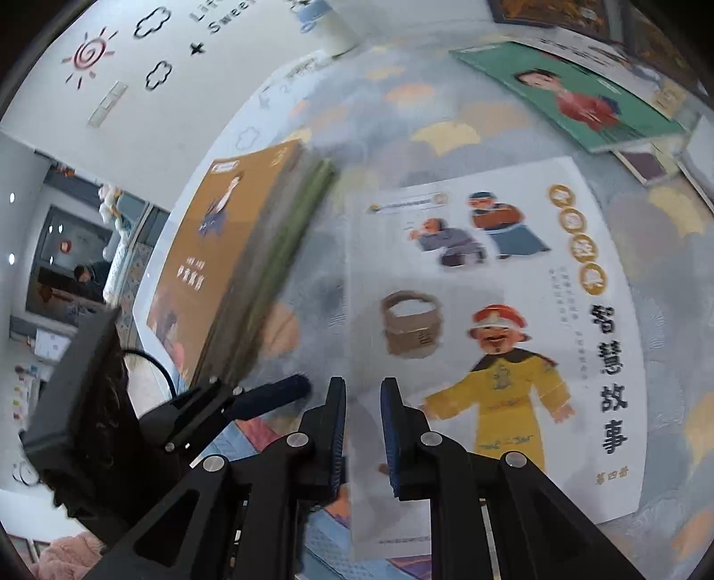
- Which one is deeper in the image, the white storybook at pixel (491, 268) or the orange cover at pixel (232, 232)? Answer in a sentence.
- Out of the orange cover at pixel (232, 232) and the white storybook at pixel (491, 268), the one further from the camera is the orange cover.
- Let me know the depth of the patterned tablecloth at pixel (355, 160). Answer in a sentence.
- The z-distance from the camera to the patterned tablecloth at pixel (355, 160) is 21.2 cm.
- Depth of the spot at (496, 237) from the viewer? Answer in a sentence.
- Seen from the camera, the spot at (496, 237) lies at a depth of 14.1 cm.
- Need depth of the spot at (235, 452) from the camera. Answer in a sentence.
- The spot at (235, 452) has a depth from the camera of 20.1 cm.
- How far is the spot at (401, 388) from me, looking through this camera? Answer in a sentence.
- The depth of the spot at (401, 388) is 14.8 cm.
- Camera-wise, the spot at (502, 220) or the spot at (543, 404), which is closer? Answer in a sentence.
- Of the spot at (502, 220) and the spot at (543, 404), the one in front from the camera's view is the spot at (543, 404).
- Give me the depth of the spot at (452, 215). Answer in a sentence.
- The camera's distance to the spot at (452, 215) comes out to 15.8 cm.
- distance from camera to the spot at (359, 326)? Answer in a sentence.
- From where the picture was taken, the spot at (359, 326) is about 17.1 cm away.
